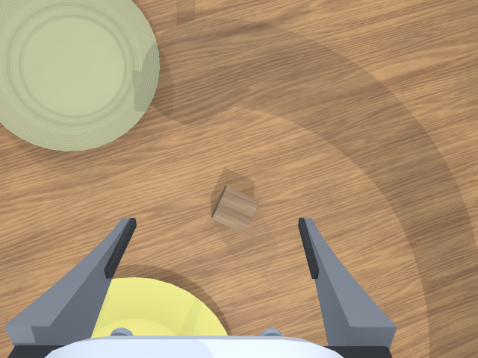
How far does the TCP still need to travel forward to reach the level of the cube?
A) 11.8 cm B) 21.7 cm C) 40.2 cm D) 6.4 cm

A

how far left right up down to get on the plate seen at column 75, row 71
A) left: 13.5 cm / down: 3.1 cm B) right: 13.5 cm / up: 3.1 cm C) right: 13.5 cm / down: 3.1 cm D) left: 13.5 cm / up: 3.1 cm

D

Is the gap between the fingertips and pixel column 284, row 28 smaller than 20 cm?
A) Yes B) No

B

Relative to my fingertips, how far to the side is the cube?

Right: 0.5 cm

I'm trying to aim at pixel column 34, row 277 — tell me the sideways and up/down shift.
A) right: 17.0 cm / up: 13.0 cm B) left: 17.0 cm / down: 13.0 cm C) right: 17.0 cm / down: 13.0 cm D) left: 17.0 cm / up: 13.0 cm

B

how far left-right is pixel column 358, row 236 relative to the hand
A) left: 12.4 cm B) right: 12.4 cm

B

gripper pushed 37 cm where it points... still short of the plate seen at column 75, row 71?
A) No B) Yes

A

